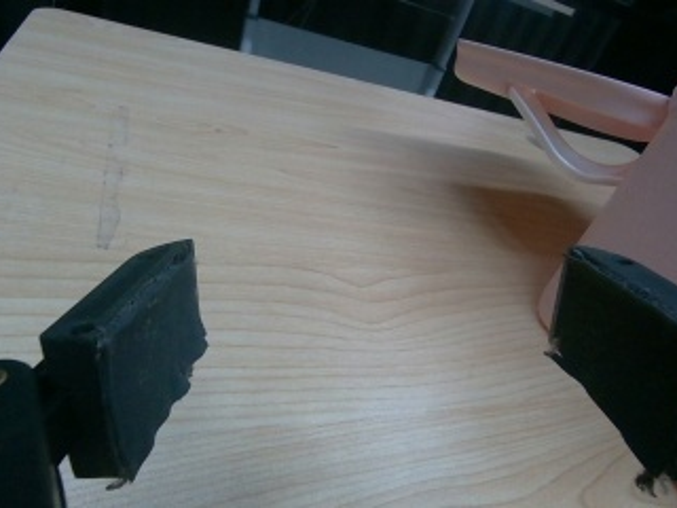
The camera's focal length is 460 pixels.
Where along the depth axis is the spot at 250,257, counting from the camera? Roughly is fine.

9 inches

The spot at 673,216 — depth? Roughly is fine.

8 inches

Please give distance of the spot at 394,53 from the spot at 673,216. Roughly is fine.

55 inches

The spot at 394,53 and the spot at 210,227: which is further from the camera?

the spot at 394,53

